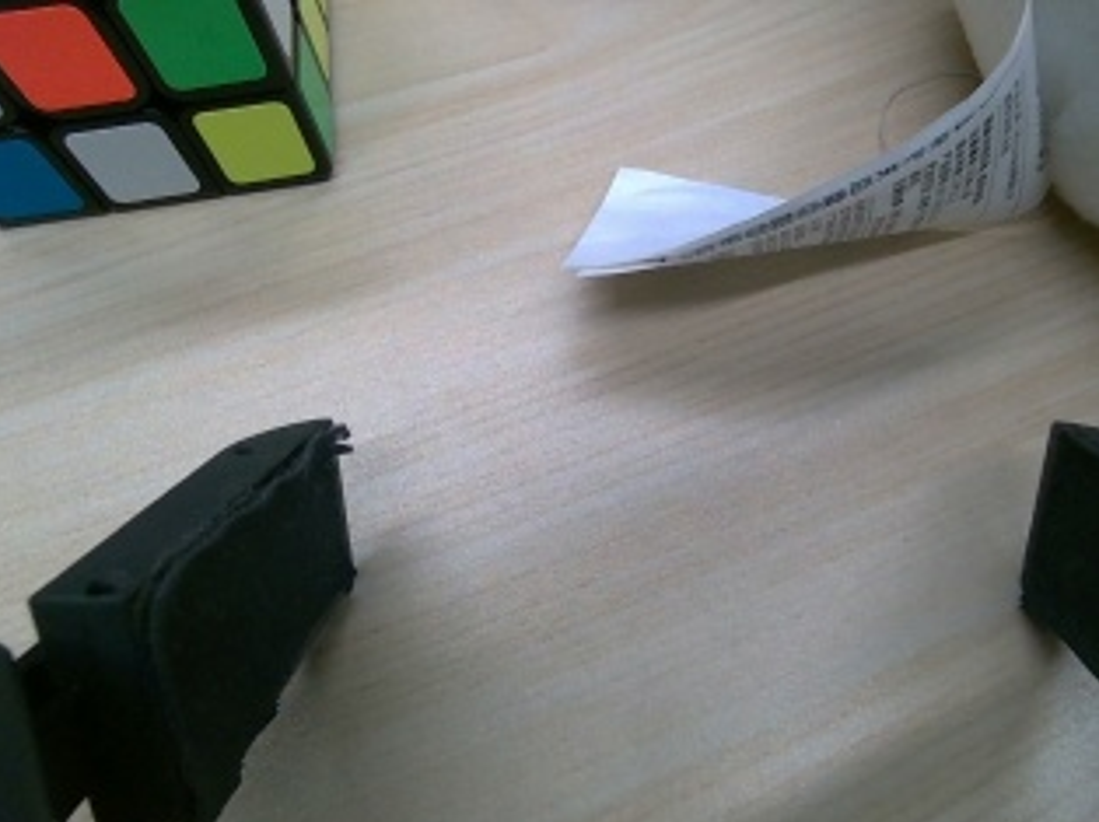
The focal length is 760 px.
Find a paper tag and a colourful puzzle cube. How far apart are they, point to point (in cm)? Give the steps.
Paper tag: at (960, 180), depth ≈ 10.7 cm
Colourful puzzle cube: at (78, 106), depth ≈ 10.8 cm
Offset in the image plane ≈ 12.7 cm
Depth offset = 10.8 - 10.7 = 0.1 cm
Total distance = √(offset in the image plane² + depth offset²) = √(12.7² + 0.1²) = 12.7 cm
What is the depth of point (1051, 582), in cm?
8.6
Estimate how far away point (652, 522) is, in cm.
10.3
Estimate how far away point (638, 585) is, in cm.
9.9
